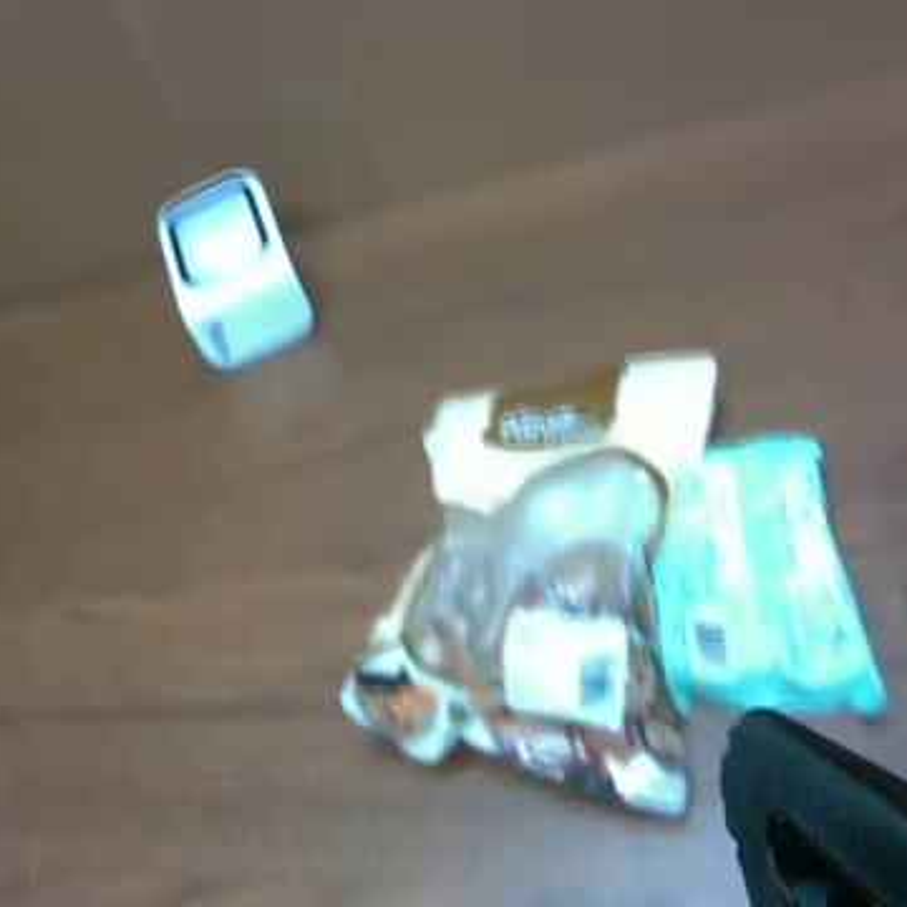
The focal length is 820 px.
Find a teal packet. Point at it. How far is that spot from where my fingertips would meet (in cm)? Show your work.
Where the fingertips would meet: pixel (333, 750), depth ≈ 9.5 cm
Teal packet: pixel (764, 638), depth ≈ 32.5 cm
Forward = object depth − fingertip depth = 32.5 − 9.5 = 23.0 cm
Right of the fingertips ≈ 17.2 cm
Down from the fingertips ≈ 4.1 cm
Total distance = √(forward² + right² + down²) = √(23.0² + 17.2² + 4.1²) = 29.0 cm
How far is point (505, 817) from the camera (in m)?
0.337
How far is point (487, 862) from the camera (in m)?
0.328
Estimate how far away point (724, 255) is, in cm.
50.6
